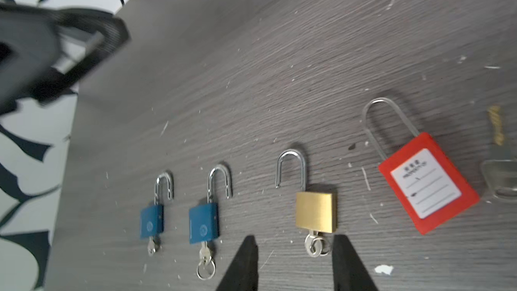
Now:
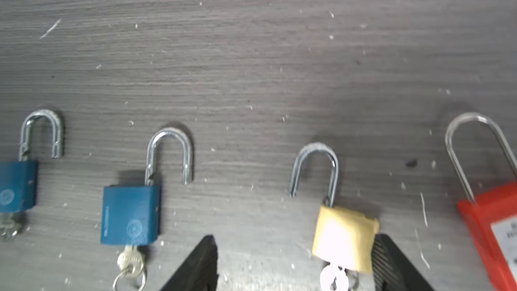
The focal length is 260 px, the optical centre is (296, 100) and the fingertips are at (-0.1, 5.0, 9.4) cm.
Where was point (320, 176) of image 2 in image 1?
[298, 173]
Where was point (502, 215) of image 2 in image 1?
[397, 163]
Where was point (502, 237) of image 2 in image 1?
[400, 179]
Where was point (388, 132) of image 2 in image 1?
[334, 130]
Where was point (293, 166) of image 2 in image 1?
[276, 169]
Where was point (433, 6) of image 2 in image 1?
[347, 36]
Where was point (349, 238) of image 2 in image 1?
[315, 209]
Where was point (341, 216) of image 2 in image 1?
[309, 196]
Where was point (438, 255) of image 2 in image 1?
[382, 212]
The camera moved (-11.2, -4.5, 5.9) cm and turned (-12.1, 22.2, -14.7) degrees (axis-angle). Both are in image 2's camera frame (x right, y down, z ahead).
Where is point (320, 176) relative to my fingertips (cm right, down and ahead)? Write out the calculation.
Same point in image 1: (298, 173)
Lens distortion: small
With the camera's turn undone = (298, 173) rotated by (12.1, -22.2, 14.7) degrees = (182, 104)
Parallax in x = 182 - 320 = -138 px
Pixels from centre = 182 - 296 = -114 px
Depth = (focal length · move right - pixels from centre · move ahead) / parallax = (260 · (-11.2) - (-114) · 5.9) / (-138) = (-2912 - (-672.6)) / (-138) = -2239.4 / (-138) = 16.2 cm
Right of the camera ≈ 1.5 cm
Down from the camera ≈ 4.5 cm
Offset = (right, down, depth) - fingertips = (1.5, 4.5, 16.2) - (-0.1, 5.0, 9.4) = (1.6, -0.5, 6.8) cm
Is that point where the fingertips would close? no
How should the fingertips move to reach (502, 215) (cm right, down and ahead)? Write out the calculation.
Same point in image 1: (397, 163)
Lens distortion: small
With the camera's turn undone = (397, 163) rotated by (12.1, -22.2, 14.7) degrees = (280, 114)
Parallax in x = 280 - 502 = -222 px
Pixels from centre = 280 - 296 = -16 px
Depth = (focal length · move right - pixels from centre · move ahead) / parallax = (260 · (-11.2) - (-16) · 5.9) / (-222) = (-2912 - (-94.4)) / (-222) = -2817.6 / (-222) = 12.7 cm
Right of the camera ≈ 10.1 cm
Down from the camera ≈ 5.3 cm
Offset = (right, down, depth) - fingertips = (10.1, 5.3, 12.7) - (-0.1, 5.0, 9.4) = (10.2, 0.3, 3.3) cm
Is that point where the fingertips would close? no
